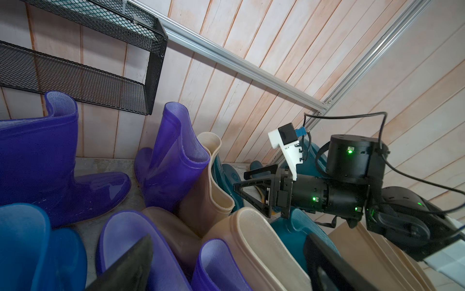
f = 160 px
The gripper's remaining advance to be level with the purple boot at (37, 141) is 11.5 cm.
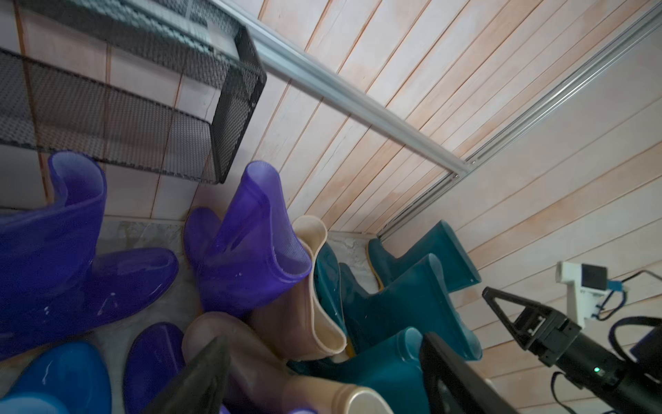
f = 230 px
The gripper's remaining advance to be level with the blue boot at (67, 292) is 12.1 cm.
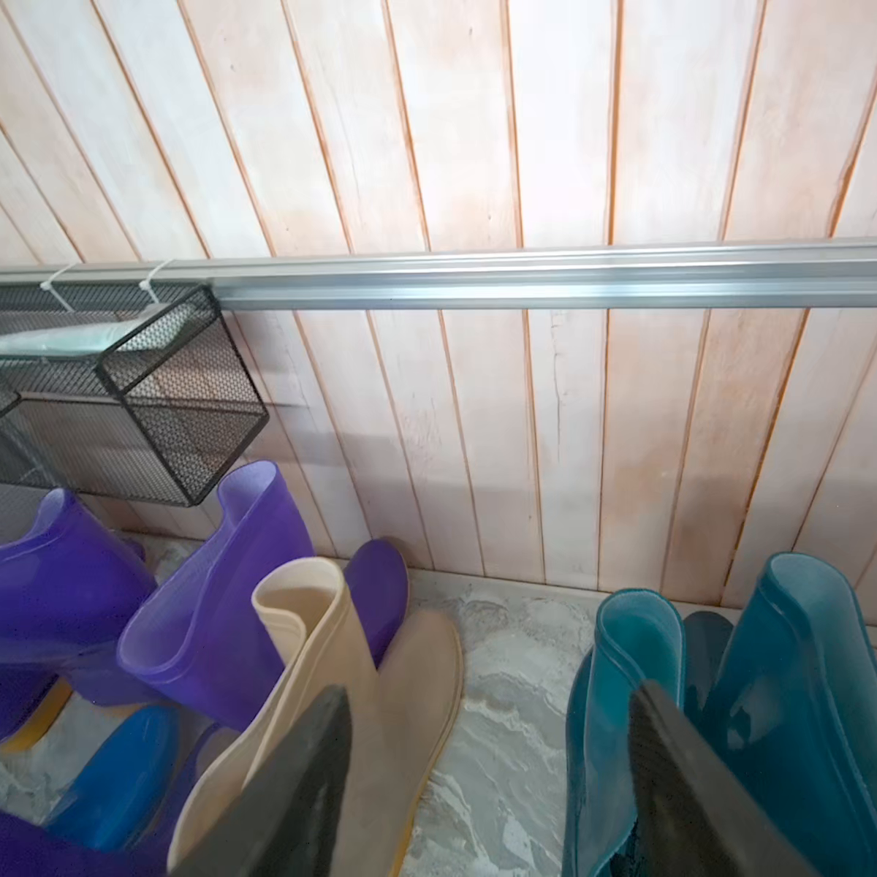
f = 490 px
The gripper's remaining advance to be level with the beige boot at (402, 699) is 23.5 cm.
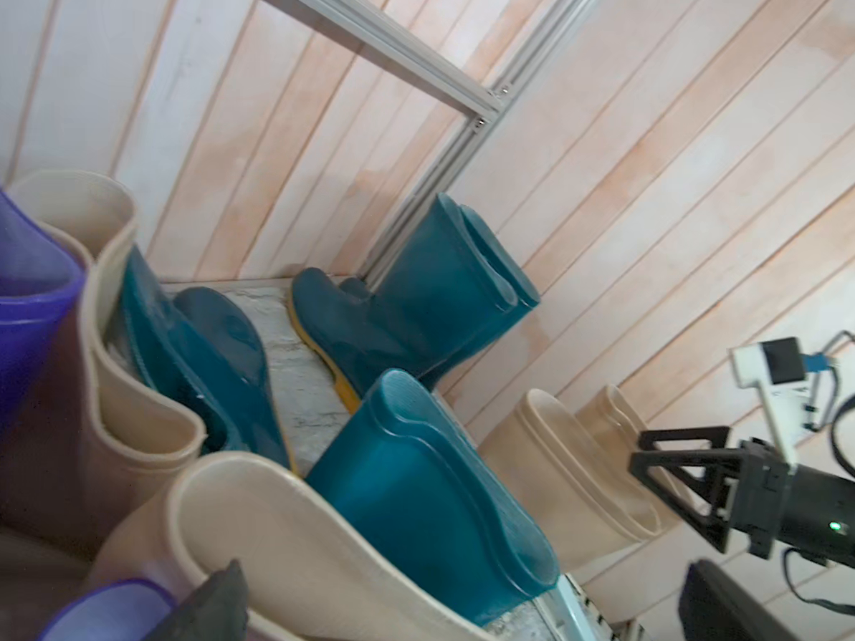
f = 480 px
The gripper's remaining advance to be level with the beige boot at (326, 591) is 5.0 cm.
